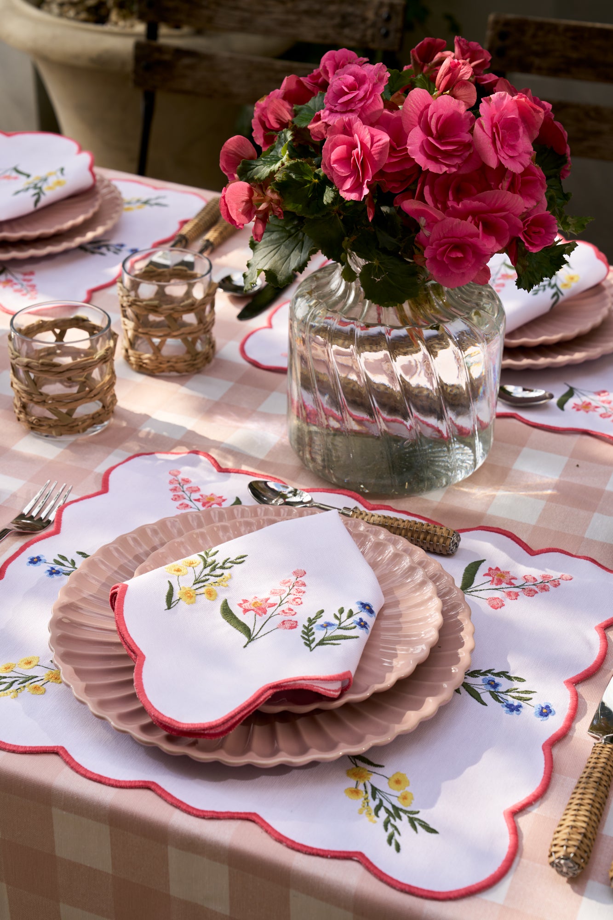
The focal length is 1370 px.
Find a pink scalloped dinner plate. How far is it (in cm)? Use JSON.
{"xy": [260, 733], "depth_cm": 83.2}
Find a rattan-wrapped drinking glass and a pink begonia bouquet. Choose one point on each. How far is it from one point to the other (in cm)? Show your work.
Rattan-wrapped drinking glass: at (63, 368), depth ≈ 107.8 cm
Pink begonia bouquet: at (402, 175), depth ≈ 93.5 cm
Gap in the image plane ≈ 28.6 cm
Depth gap = 107.8 − 93.5 = 14.3 cm
Straight-line distance = √(gap in the image plane² + depth gap²) = √(28.6² + 14.3²) = 32.0 cm
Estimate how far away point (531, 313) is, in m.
1.226
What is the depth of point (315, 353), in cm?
104.0
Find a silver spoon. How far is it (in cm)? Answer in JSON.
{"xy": [391, 523], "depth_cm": 99.9}
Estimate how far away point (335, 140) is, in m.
0.912
